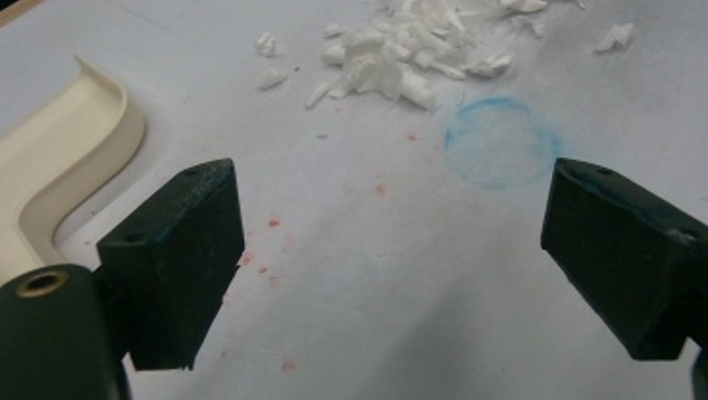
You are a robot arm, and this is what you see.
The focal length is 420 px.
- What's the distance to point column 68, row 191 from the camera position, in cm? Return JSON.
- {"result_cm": 19.5}
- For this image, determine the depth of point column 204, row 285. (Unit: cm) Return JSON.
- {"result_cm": 8.7}
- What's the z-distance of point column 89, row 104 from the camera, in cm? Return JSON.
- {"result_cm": 24.7}
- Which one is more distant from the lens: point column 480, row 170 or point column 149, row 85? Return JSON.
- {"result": "point column 149, row 85"}
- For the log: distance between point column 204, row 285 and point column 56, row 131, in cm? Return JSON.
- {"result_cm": 21.3}
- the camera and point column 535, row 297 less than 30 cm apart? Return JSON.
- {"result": true}
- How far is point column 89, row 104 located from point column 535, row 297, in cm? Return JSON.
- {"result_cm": 25.5}
